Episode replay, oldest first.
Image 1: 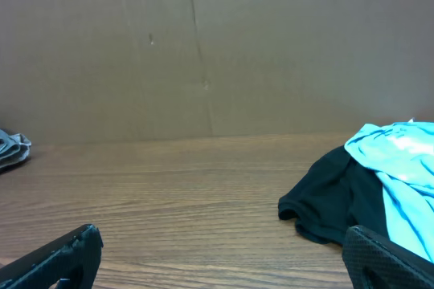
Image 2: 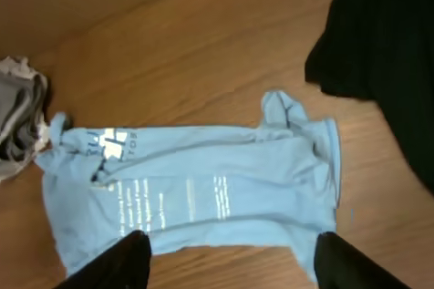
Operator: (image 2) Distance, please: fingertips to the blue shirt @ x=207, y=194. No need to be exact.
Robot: That's about 439 millimetres.
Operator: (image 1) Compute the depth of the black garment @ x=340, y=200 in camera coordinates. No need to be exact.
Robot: Somewhere near 358 millimetres.
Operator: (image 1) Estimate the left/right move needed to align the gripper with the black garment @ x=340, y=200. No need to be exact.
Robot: 163 millimetres right, roughly.
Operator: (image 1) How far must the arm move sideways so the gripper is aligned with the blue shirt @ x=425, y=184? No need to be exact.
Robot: Around 268 millimetres right.
